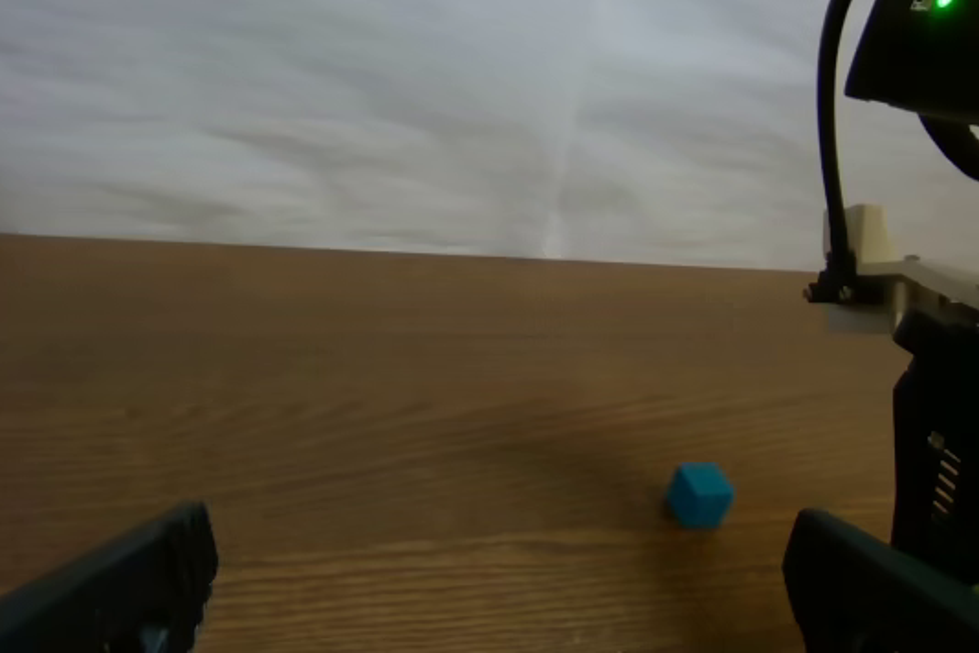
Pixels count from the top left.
Determine the left-right offset of the lone blue cube at pixel (x=699, y=496) from the fingertips.
1. left by 107 millimetres
2. right by 107 millimetres
-> 2. right by 107 millimetres
Quick check: fingertips to the lone blue cube at pixel (x=699, y=496), along the approach axis, how far?
1. 138 millimetres
2. 200 millimetres
-> 2. 200 millimetres
